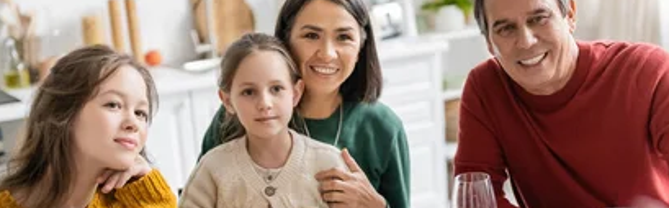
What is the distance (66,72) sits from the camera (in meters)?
1.54

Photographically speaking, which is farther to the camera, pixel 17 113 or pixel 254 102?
pixel 17 113

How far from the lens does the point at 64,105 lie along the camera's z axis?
152 cm

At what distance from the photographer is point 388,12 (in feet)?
13.5

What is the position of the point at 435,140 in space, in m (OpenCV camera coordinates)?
(0.45, 0.16, 3.98)

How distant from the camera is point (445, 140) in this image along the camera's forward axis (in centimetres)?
442

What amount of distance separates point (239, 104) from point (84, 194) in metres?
0.35

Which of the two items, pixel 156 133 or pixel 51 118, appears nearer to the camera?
pixel 51 118

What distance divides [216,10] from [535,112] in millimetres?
2356

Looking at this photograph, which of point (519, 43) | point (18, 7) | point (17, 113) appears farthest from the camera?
point (18, 7)

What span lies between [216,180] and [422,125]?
2256 mm

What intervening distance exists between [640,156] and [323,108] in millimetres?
685

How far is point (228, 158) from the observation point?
179cm

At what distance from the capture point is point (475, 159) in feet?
6.40

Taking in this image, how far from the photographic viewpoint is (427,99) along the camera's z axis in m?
3.93

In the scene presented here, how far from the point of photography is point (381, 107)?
80.7 inches

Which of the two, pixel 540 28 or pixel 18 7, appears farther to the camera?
pixel 18 7

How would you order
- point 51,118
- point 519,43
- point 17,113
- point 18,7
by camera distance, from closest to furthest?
point 51,118, point 519,43, point 17,113, point 18,7

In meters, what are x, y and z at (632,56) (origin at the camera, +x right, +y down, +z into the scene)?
(0.63, -0.10, 1.89)

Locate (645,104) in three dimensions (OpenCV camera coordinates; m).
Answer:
(0.64, 0.00, 1.84)

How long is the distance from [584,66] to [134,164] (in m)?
0.97

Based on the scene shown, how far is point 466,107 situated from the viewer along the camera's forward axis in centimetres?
200

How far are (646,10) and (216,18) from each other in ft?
6.20
